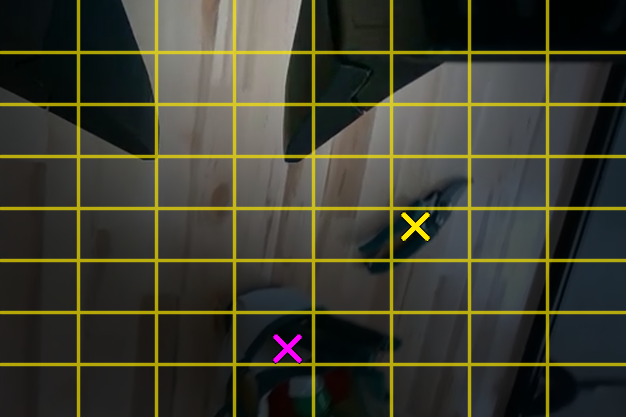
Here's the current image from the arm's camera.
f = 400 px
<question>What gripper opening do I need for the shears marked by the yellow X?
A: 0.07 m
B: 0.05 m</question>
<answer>B</answer>
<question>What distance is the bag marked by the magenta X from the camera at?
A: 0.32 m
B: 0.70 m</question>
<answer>A</answer>
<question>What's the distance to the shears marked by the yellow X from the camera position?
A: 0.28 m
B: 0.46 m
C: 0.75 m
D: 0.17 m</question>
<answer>B</answer>
